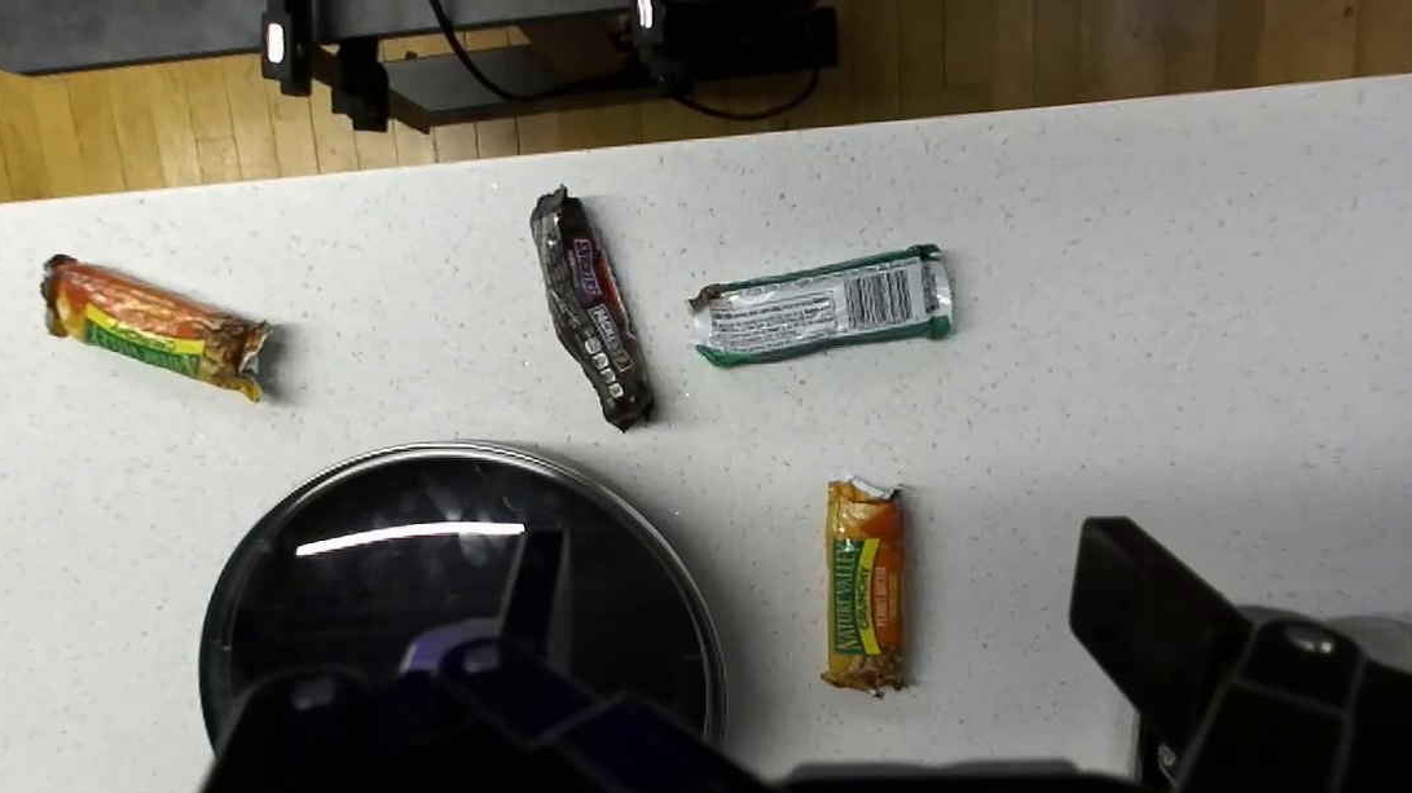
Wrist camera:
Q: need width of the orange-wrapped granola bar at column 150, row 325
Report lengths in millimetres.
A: In reality, the orange-wrapped granola bar at column 150, row 325 is 40 mm wide.
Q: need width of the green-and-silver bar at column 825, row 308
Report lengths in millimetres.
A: In reality, the green-and-silver bar at column 825, row 308 is 40 mm wide.
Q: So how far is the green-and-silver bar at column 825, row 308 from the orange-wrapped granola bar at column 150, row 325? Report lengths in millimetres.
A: The 3D distance between the green-and-silver bar at column 825, row 308 and the orange-wrapped granola bar at column 150, row 325 comes to 352 mm.
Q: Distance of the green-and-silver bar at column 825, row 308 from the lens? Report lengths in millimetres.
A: Seen from the camera, the green-and-silver bar at column 825, row 308 lies at a depth of 473 mm.
